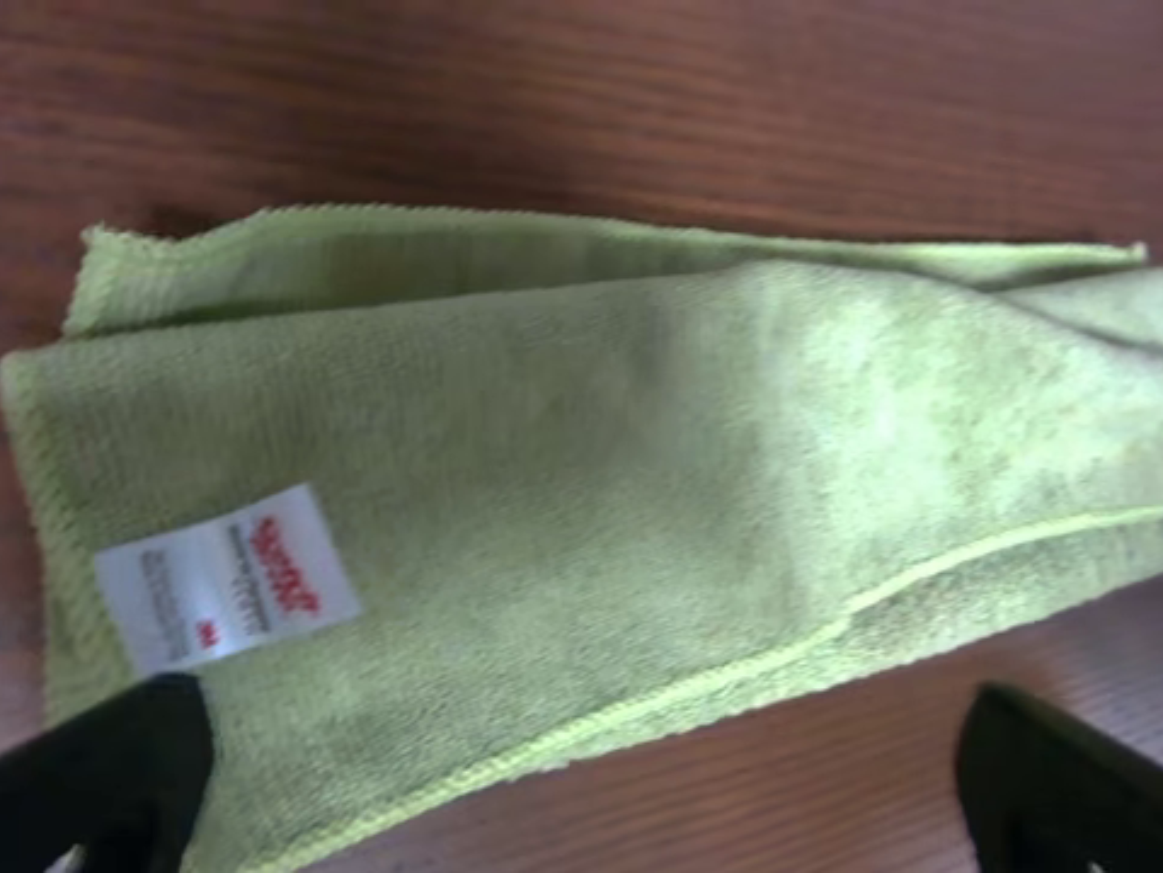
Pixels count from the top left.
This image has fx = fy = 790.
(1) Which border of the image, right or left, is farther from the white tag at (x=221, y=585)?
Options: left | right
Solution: right
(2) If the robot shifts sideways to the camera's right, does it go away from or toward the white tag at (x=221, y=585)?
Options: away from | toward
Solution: away from
